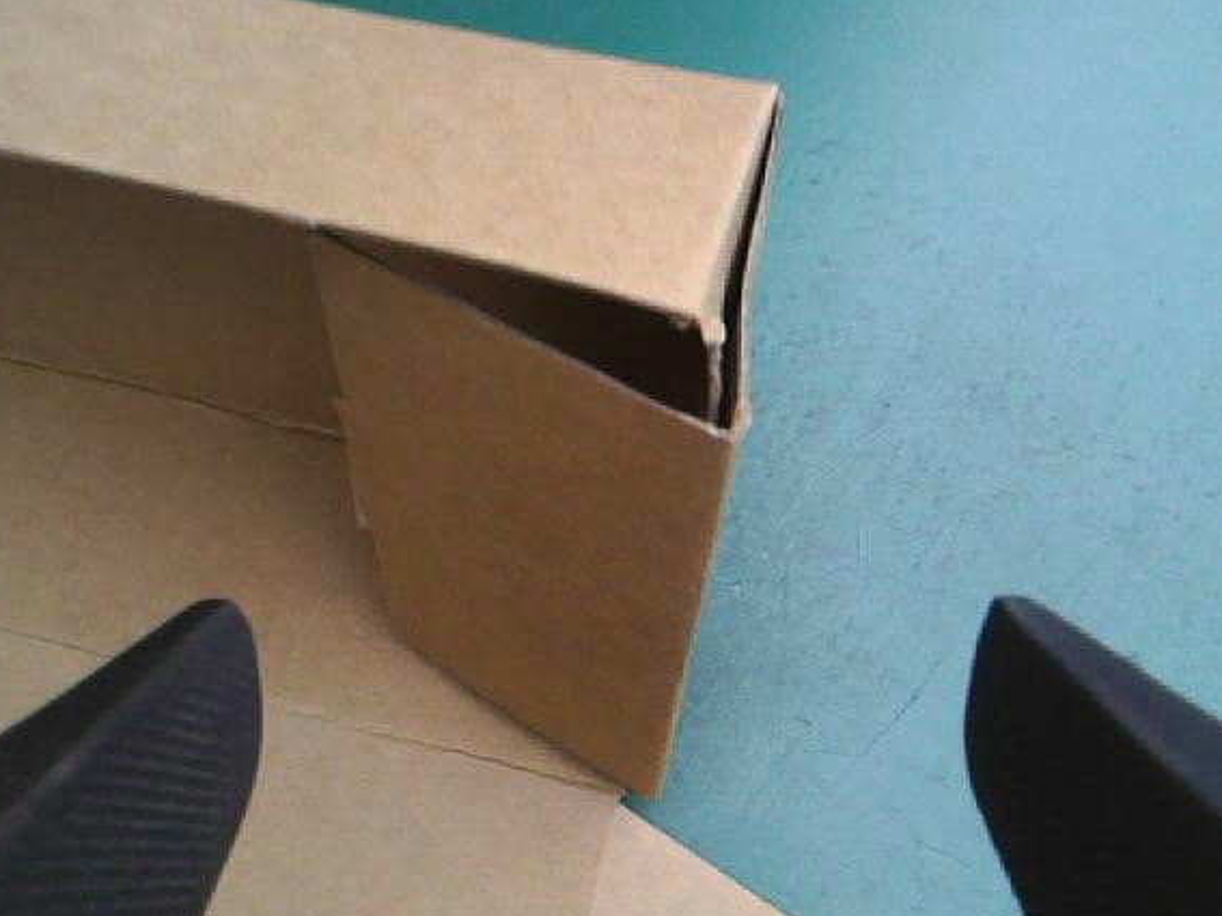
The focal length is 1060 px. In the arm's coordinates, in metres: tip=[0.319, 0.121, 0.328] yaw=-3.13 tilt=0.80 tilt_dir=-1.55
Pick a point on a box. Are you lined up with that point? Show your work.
Box: at (451, 401)
Where the gripper would land if lowered vertically: (593, 813)
Gap right in the picture ≈ -0.033 m
Gap up in the picture ≈ 0.070 m
Picture right, in the arm's axes = (cos(yaw), sin(yaw)) = (cos(-3.13), sin(-3.13)) = (-1.000, -0.012)
Picture up, in the arm's axes = (-sin(yaw), cos(yaw)) = (0.012, -1.000)
Move = gap right · picture right + gap up · picture up = -0.033 · (-1.000, -0.012) + 0.070 · (0.012, -1.000) = (0.034, -0.070) m
Goal = tip + move = (0.319, 0.121) + (0.034, -0.070) = (0.353, 0.051) m
Length of the move = √(0.034² + (-0.070)²) = 0.078 m
Lined up (within 0.02 m)? 0.078 ≥ 0.02, so no
